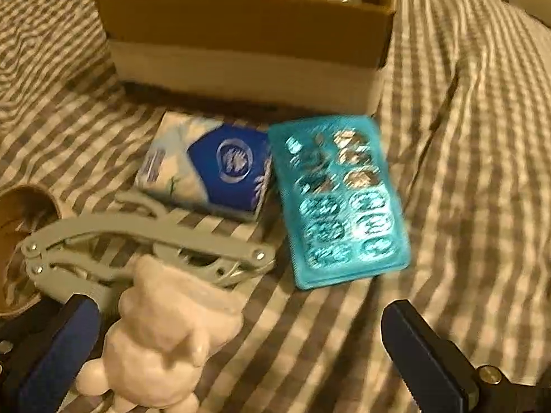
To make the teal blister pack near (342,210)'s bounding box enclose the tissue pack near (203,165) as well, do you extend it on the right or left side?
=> left
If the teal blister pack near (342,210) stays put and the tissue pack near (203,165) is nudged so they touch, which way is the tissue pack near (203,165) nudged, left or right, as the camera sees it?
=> right
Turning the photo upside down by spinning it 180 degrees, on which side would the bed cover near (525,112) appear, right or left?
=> left
